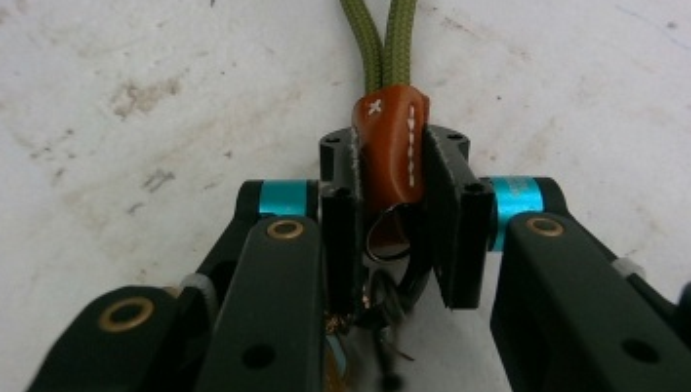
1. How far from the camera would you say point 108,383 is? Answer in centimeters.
5.0
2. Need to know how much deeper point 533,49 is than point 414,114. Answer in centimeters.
3.0
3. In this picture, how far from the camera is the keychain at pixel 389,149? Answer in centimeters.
9.1
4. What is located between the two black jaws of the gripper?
A brown leather piece with white stitching.
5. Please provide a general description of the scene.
A black mechanical gripper with blue accents holds a brown, stitched leather piece attached to a green cord. A metal ring and some dark items hang beneath the leather. The background is a whitish surface with scattered marks and stains.
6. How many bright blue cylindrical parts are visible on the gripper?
Two.
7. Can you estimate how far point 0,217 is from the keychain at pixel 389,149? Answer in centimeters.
11.1
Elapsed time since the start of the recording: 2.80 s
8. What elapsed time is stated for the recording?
The stated elapsed time is 2.80 s.
